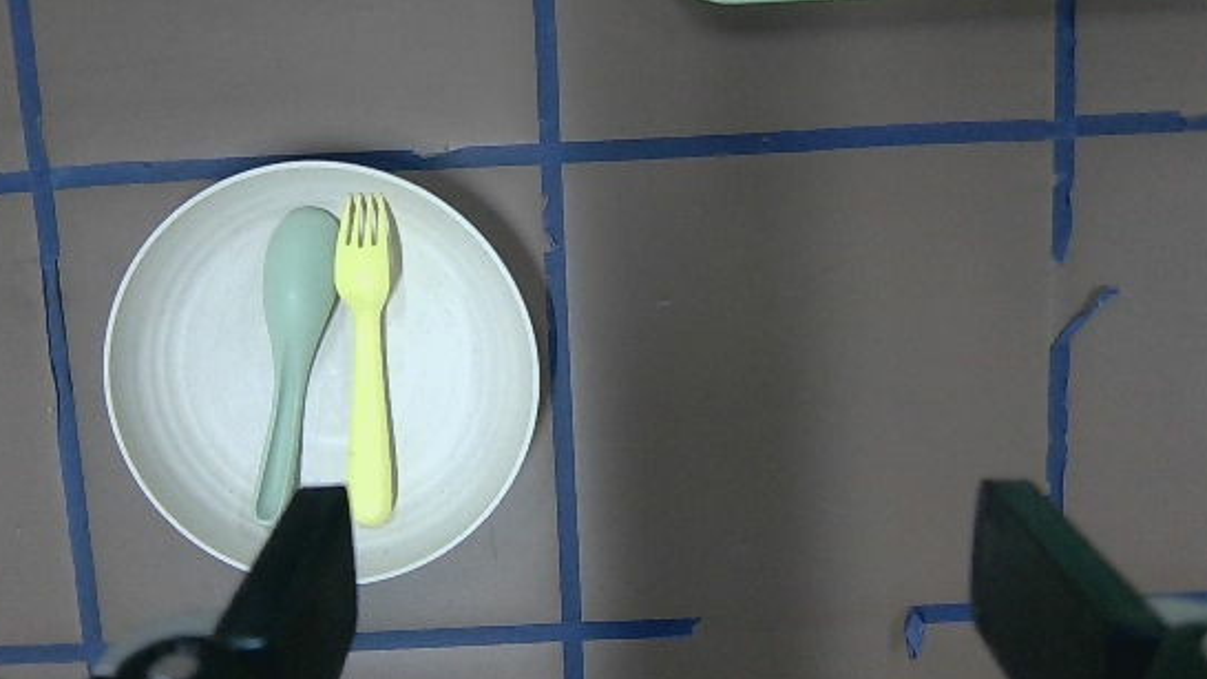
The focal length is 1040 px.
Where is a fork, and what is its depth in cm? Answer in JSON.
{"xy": [363, 242], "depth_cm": 47.0}
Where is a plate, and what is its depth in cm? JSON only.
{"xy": [186, 339], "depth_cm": 48.8}
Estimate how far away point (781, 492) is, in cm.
50.2
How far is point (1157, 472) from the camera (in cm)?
50.2
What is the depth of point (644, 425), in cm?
49.8
